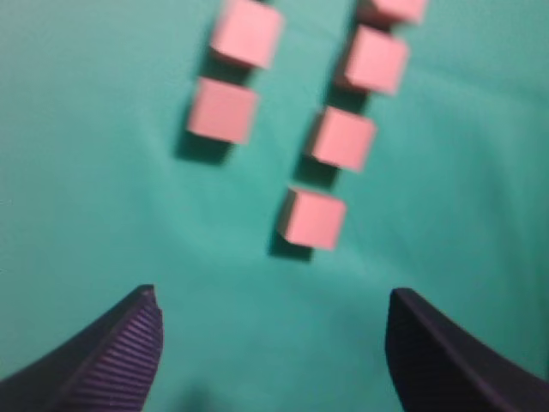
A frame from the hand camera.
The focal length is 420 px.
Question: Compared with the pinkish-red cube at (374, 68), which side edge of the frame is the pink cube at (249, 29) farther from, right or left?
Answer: Right

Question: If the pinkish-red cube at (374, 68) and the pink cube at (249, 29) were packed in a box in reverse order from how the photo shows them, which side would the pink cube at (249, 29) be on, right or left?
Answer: Right

